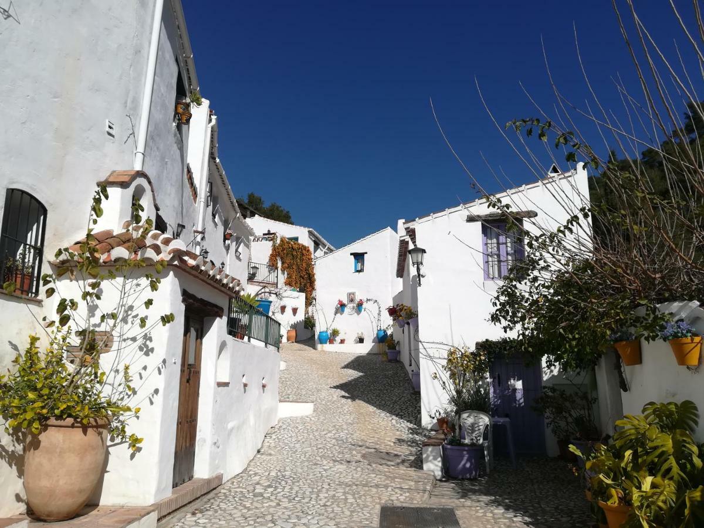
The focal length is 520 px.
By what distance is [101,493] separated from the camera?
5348 mm

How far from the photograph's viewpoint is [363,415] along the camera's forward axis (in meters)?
13.1

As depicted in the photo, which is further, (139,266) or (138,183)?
(138,183)

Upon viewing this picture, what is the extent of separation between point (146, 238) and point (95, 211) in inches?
23.9

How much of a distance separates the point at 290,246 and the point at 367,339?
6802 millimetres

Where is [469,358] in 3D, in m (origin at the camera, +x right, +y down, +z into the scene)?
(2.52, 2.02, 11.11)

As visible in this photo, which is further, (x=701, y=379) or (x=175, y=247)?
(x=175, y=247)

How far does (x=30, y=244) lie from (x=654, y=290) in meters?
6.78

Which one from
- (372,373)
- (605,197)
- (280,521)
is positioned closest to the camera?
(280,521)

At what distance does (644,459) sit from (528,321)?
3381mm

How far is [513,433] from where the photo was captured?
11133 mm

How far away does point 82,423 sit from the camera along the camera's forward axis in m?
4.72

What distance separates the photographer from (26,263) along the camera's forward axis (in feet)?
18.1

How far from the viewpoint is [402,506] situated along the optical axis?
274 inches

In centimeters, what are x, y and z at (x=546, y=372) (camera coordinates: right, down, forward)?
(415, 231, 1102)

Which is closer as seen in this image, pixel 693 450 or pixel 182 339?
pixel 693 450

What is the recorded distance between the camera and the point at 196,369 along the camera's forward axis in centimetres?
708

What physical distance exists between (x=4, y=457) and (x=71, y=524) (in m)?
0.89

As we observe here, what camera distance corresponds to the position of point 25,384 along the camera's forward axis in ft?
15.5

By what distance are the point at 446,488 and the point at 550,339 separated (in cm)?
284

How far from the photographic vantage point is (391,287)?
26656mm

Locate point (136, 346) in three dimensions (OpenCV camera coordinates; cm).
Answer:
(-237, 91, 568)

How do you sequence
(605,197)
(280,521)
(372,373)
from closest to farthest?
(280,521), (605,197), (372,373)
